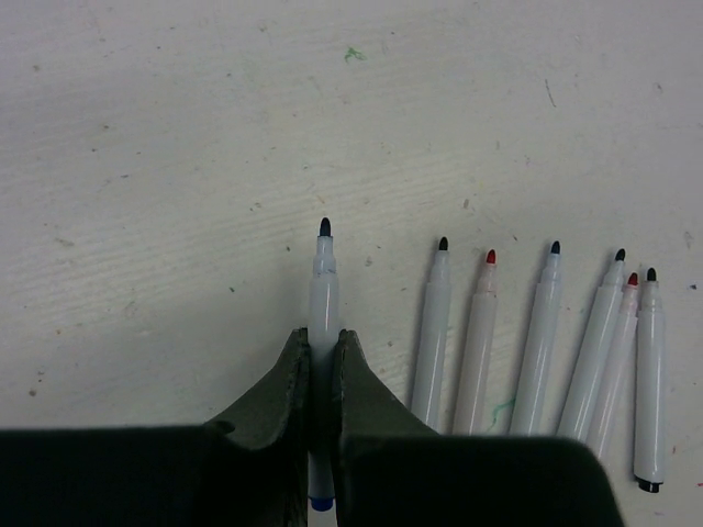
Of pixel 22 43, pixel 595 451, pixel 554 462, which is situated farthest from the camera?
pixel 595 451

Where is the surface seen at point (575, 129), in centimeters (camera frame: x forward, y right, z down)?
(17.2, 8.8, -5.6)

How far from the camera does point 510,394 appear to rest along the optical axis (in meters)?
0.16

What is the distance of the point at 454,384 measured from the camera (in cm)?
16.1

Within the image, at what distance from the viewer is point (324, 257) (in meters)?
0.14

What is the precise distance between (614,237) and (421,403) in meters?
0.10

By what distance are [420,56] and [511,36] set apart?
39mm

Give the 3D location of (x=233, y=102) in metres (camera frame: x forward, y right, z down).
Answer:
(0.150, -0.044, -0.058)

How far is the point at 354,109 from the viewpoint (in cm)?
15.7

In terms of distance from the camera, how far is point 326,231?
0.490 feet

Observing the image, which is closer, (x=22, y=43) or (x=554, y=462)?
(x=554, y=462)

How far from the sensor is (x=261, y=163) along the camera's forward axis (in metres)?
0.15

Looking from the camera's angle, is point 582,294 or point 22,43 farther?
point 582,294

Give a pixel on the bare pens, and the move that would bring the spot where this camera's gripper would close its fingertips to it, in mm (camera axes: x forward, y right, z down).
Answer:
(538, 340), offset (15, 77, 4)

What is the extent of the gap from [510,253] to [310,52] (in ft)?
0.35

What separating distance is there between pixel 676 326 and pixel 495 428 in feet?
0.30

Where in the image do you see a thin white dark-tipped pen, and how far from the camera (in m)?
(323, 288), 0.137 m

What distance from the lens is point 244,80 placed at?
151mm

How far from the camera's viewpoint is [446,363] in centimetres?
16.0
